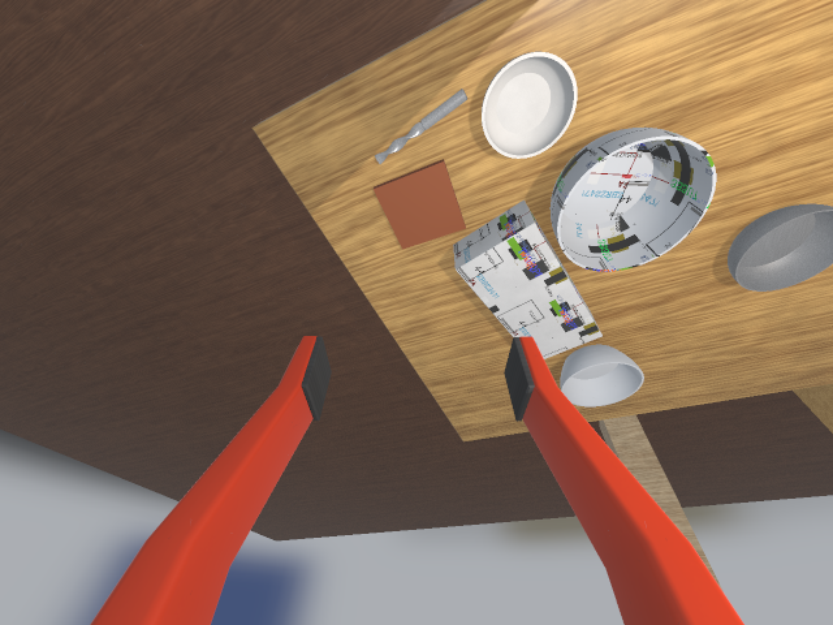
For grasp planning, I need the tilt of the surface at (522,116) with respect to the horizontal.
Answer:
Approx. 0°.
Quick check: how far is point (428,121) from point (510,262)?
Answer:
Approx. 7.0 inches.
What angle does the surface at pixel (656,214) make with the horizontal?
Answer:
Approx. 73°.
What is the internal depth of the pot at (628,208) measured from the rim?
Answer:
Approx. 2.9 inches.
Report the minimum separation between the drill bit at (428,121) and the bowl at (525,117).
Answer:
Approx. 0.7 inches.
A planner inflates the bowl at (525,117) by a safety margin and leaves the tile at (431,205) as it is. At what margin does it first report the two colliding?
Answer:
Approx. 2.1 inches.
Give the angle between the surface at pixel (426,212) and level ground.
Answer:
Approx. 0°.
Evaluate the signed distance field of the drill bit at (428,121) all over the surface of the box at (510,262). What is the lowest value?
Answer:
Approx. 5.2 inches.
